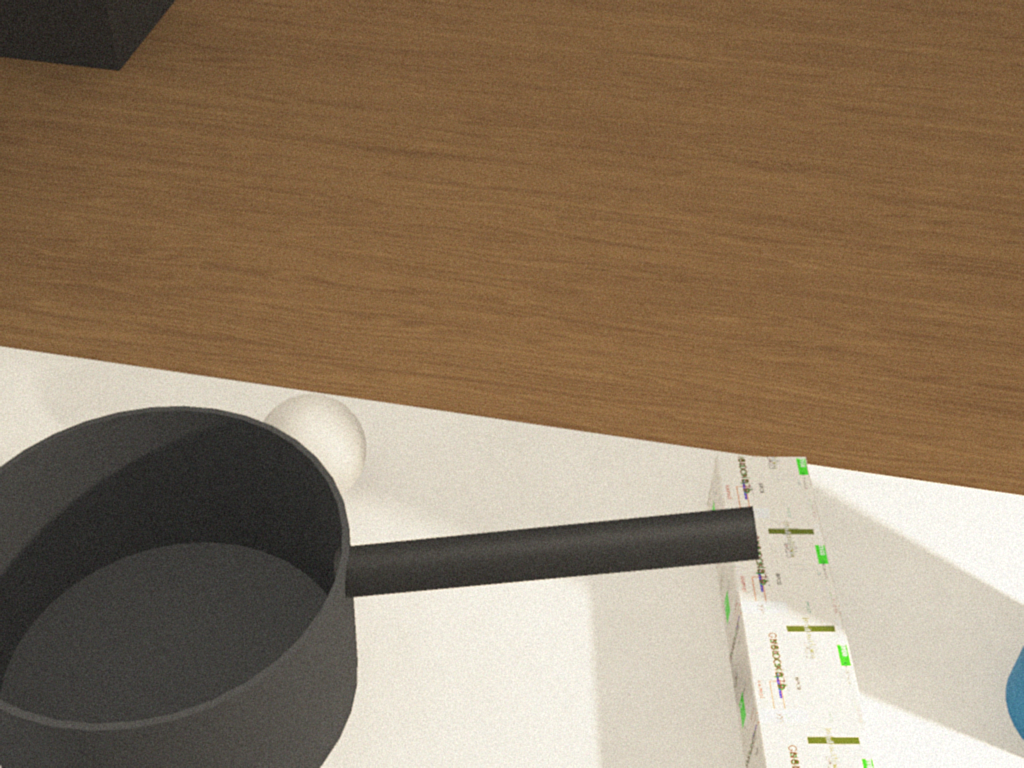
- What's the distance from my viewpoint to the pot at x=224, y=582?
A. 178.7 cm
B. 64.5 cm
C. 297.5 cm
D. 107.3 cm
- B
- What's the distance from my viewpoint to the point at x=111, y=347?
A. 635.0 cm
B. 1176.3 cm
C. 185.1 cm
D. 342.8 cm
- C
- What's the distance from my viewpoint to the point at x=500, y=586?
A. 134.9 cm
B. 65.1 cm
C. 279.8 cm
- B
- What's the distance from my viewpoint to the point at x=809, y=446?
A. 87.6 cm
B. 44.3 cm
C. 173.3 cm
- C
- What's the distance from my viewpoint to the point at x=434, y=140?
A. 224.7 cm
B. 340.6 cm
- A
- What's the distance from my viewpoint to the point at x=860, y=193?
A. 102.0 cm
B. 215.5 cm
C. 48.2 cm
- B
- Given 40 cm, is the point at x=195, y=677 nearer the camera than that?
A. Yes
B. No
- B
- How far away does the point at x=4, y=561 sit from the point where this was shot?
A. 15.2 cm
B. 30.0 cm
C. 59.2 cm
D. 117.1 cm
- C
